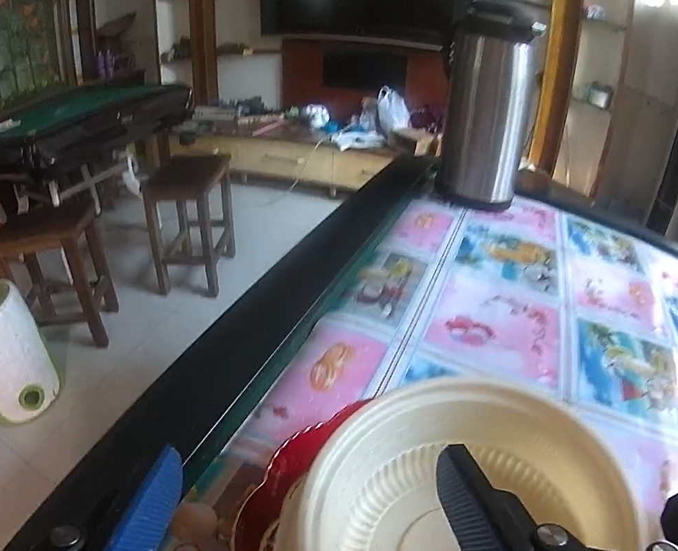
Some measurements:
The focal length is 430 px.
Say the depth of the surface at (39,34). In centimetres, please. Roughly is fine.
About 208 centimetres from the camera.

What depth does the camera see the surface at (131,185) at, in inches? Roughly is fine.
73 inches.

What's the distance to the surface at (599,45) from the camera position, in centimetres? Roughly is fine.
About 167 centimetres.

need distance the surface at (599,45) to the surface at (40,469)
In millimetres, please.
I'd say 2915 millimetres.

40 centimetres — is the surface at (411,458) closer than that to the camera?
yep

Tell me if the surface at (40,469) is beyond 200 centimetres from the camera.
nope

